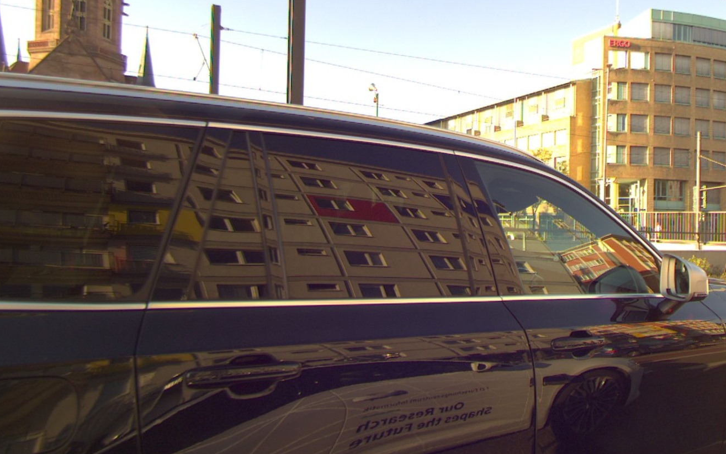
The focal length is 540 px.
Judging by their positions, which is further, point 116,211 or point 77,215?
point 116,211

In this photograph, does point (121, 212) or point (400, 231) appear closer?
point (121, 212)

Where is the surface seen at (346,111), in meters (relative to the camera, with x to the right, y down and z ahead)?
(-0.05, -0.36, 1.76)

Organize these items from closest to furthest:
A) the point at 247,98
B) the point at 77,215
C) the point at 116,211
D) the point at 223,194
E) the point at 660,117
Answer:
the point at 77,215 → the point at 116,211 → the point at 223,194 → the point at 247,98 → the point at 660,117

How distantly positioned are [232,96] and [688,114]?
7058cm

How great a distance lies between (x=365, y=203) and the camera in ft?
5.27

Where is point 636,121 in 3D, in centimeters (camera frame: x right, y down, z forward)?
(3137, -1163, 5911)

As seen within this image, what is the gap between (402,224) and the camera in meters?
1.59

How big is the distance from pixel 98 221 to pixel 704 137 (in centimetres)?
7245

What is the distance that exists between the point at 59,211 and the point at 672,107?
229 feet

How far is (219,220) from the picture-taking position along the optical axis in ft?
4.67

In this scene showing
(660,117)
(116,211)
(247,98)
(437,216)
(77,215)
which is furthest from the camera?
(660,117)

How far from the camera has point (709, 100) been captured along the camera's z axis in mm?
60547

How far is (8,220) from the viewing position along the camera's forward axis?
1.21 metres

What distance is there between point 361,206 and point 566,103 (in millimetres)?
74794

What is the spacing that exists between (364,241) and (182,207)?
2.07 feet

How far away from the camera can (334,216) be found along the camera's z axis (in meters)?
1.51

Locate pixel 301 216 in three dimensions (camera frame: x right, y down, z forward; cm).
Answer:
(-16, -3, 148)

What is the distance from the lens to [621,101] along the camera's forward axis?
58769 millimetres

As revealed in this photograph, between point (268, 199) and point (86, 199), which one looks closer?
point (86, 199)

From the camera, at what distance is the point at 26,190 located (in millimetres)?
1241

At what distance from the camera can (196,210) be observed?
1.42m

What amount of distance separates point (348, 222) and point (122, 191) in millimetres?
568
